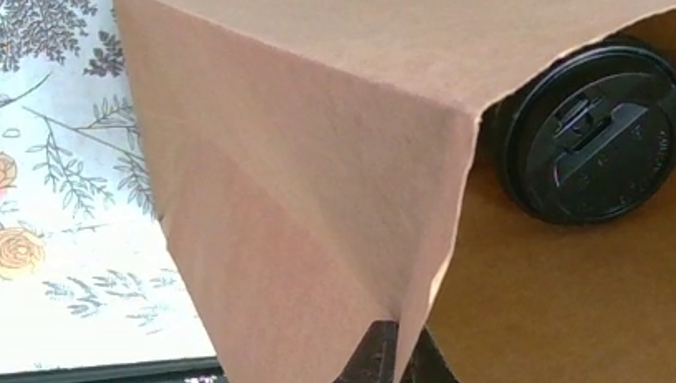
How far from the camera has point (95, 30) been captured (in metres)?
0.355

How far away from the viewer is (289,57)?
0.145 meters

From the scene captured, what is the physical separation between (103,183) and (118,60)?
60 mm

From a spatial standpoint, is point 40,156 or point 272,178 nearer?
point 272,178

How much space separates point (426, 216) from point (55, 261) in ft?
0.978

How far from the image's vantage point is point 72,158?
0.360 meters

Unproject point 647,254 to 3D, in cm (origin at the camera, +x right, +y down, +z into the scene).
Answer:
(13.1, 2.7, 28.9)

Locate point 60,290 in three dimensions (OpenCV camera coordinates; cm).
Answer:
(-13.7, 5.0, 36.8)

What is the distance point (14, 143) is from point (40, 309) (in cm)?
8.2

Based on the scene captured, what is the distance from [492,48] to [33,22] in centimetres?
28.6

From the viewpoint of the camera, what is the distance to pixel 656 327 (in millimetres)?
251

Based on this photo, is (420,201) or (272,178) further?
(272,178)

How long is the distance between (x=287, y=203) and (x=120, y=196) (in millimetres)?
223

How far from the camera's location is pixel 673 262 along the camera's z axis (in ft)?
0.920

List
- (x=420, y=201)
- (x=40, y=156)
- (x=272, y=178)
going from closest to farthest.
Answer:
1. (x=420, y=201)
2. (x=272, y=178)
3. (x=40, y=156)

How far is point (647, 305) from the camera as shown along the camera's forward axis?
0.262 meters

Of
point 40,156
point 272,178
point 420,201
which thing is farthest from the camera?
point 40,156

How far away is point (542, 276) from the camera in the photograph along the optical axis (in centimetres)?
29.1

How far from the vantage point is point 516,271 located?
0.974ft

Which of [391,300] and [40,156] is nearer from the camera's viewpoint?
[391,300]

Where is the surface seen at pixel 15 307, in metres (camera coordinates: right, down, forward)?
(-0.157, 0.057, 0.362)

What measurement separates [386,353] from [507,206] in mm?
241

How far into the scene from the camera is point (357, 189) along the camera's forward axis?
0.131 metres
